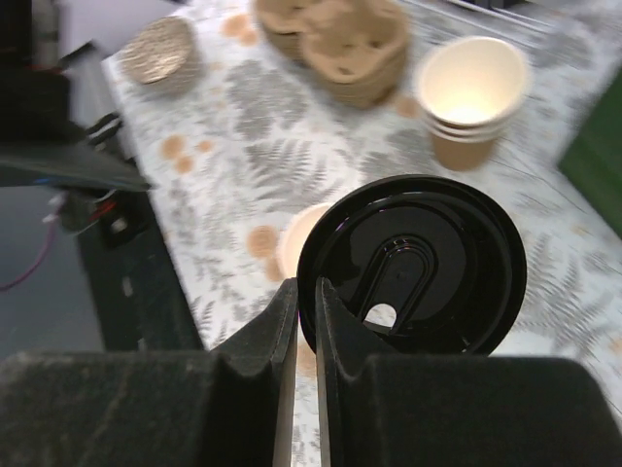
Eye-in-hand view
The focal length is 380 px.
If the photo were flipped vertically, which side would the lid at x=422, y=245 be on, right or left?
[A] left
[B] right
B
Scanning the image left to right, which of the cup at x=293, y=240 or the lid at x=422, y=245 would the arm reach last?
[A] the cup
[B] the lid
B
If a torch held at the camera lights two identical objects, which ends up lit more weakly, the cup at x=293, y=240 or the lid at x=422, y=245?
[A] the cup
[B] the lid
A
